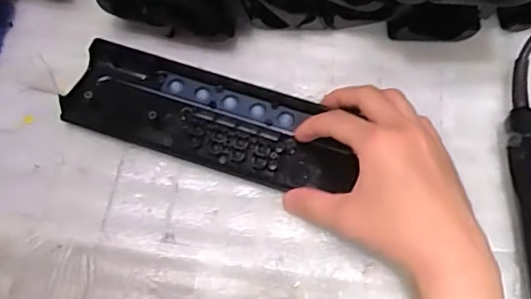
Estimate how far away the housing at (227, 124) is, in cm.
40.3
